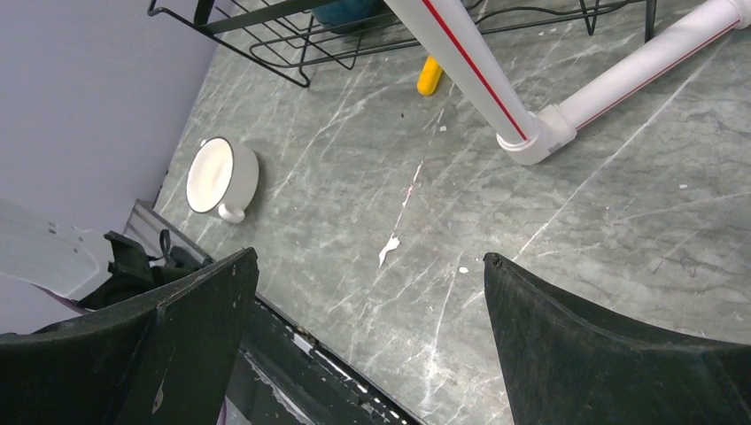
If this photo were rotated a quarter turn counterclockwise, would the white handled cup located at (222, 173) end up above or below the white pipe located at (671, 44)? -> Below
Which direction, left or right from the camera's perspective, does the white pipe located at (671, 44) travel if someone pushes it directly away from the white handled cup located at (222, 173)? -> Right
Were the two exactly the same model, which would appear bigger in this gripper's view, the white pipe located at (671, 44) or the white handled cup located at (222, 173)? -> The white pipe
